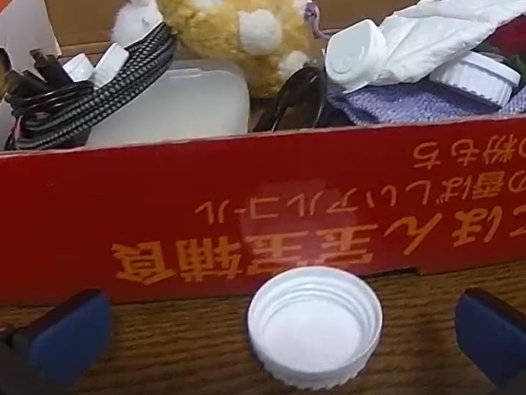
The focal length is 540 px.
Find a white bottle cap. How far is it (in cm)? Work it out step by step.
Location: (314, 334)
Edges: (246, 328), (381, 328)
Span in pixels = 381 - 246 = 135 px
True span ≈ 4.1 cm
Distance = focal length · true span / span in pixels = 540 · 4.1 / 135 = 16.4 cm
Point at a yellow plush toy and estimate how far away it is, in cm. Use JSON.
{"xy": [234, 13], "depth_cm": 21.4}
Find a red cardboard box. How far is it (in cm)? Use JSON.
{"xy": [216, 213], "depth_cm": 15.8}
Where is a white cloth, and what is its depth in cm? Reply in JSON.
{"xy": [470, 13], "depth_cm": 21.2}
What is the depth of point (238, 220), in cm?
16.0
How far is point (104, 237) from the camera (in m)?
0.160
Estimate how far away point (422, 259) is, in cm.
18.4
